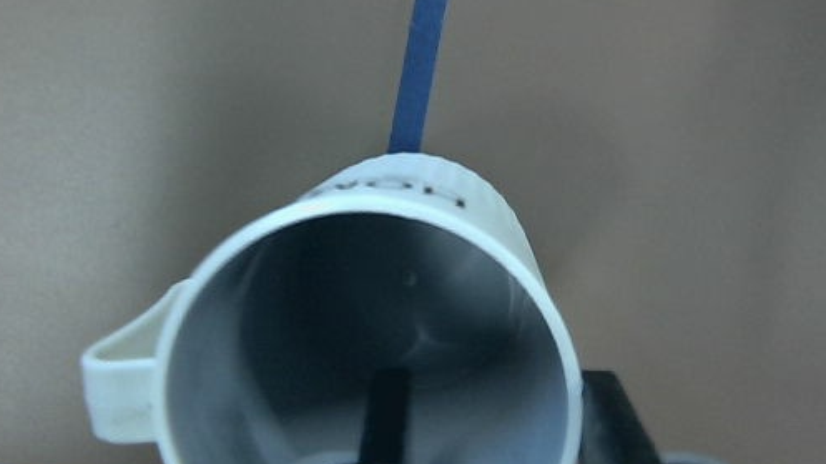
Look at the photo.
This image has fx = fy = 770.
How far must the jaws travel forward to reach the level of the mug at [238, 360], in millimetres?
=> about 26 mm
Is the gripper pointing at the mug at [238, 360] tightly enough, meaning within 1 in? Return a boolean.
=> false
